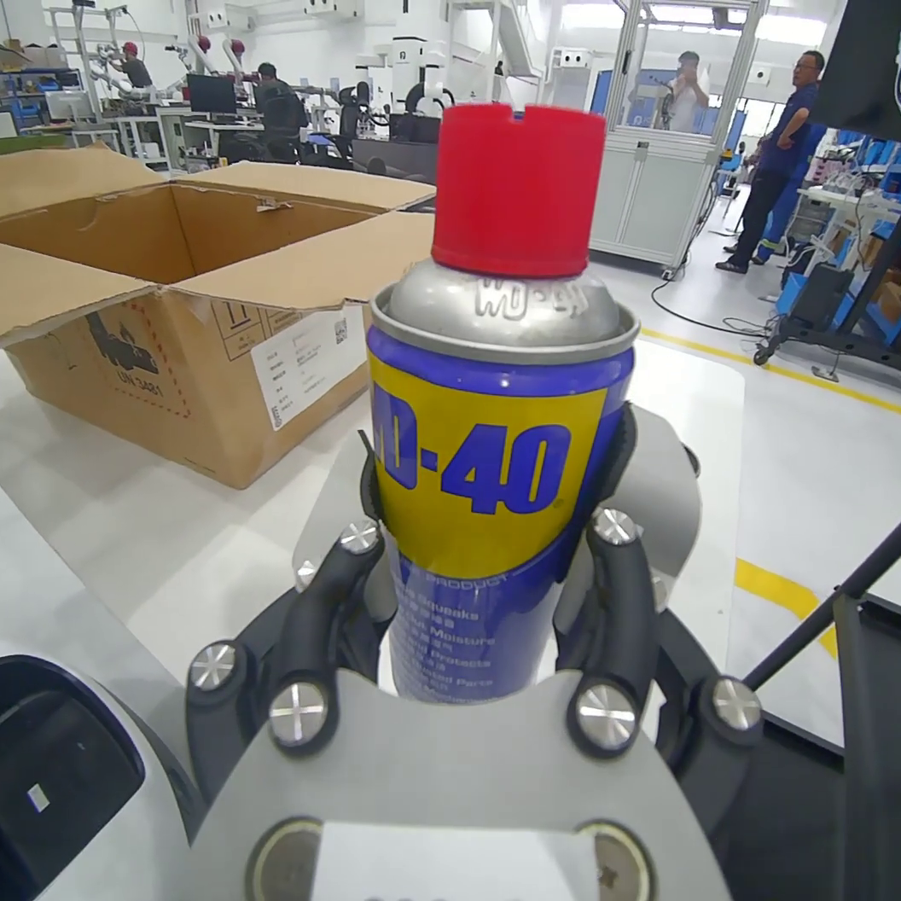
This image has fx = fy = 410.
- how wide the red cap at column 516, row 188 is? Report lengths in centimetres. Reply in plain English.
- The width across the red cap at column 516, row 188 works out to 3.1 centimetres.
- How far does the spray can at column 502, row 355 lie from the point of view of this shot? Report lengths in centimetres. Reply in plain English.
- In camera coordinates, the spray can at column 502, row 355 has a depth of 7.5 centimetres.
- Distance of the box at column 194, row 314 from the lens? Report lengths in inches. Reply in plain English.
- In camera coordinates, the box at column 194, row 314 has a depth of 9.3 inches.
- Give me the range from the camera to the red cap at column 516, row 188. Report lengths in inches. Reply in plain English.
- In camera coordinates, the red cap at column 516, row 188 has a depth of 2.8 inches.
